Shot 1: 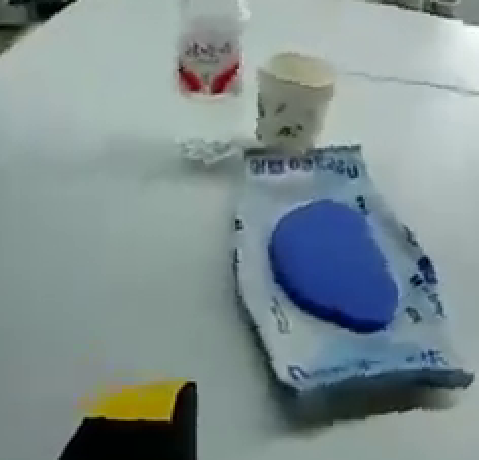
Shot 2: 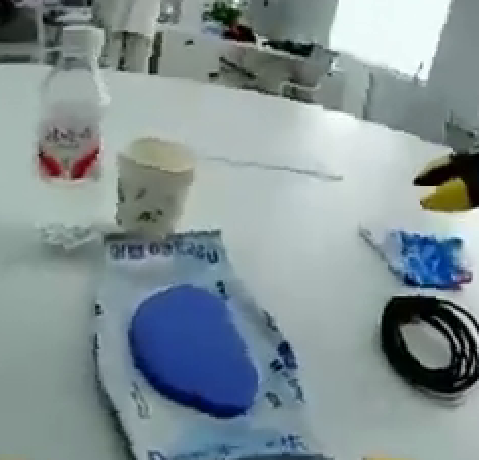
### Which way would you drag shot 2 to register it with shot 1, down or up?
up

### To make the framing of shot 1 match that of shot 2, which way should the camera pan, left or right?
right

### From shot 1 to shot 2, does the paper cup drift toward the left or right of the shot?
left

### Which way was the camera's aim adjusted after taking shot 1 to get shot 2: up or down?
up

